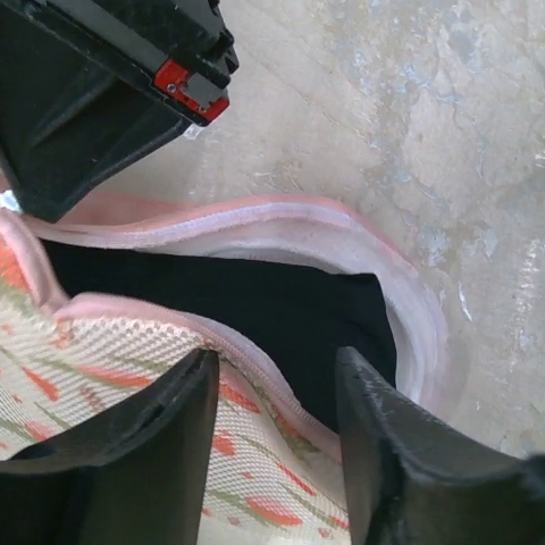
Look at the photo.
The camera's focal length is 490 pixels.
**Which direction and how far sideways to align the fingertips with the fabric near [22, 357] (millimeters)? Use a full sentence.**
The lateral offset of the fabric near [22, 357] from the gripper fingertips is 99 mm to the left.

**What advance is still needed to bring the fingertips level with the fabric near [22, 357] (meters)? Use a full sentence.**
The approach depth from the fingertips to the fabric near [22, 357] is about 0.019 m.

